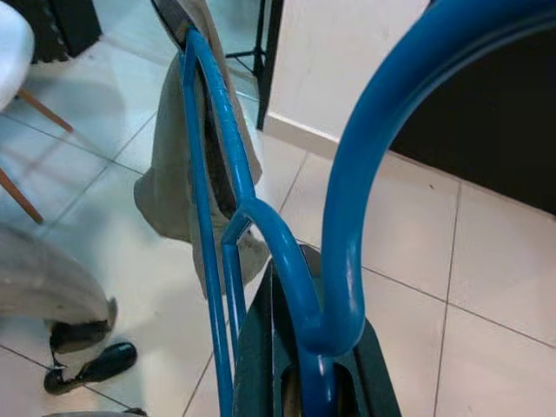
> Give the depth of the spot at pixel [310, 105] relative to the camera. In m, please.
1.047
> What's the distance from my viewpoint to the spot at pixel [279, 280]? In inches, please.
3.2
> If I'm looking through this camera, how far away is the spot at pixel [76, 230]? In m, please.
0.937
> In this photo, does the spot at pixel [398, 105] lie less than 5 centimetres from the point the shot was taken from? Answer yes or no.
no
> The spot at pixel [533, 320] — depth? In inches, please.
36.9
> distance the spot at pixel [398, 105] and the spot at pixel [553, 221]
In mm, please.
1362
